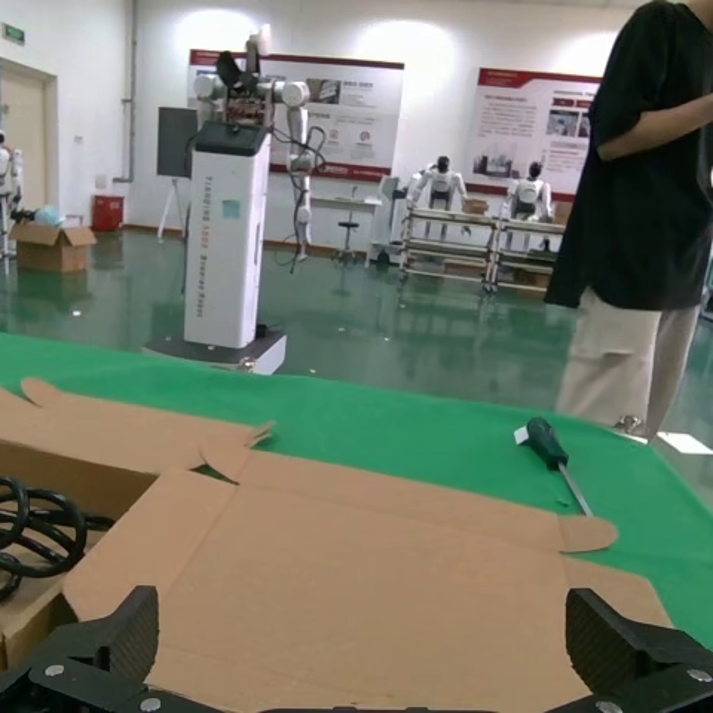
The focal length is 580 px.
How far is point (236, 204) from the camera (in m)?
2.414
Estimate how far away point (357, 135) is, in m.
6.138
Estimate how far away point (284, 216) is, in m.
5.949
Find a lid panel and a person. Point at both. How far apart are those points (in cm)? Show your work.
Lid panel: at (360, 565), depth ≈ 36.9 cm
Person: at (672, 208), depth ≈ 129.2 cm
Difference in the image plane ≈ 89.9 cm
Depth difference = 129.2 - 36.9 = 92.3 cm
Total distance = sqrt(difference in the image plane^2 + depth difference^2) = sqrt(89.9^2 + 92.3^2) = 128.8 cm
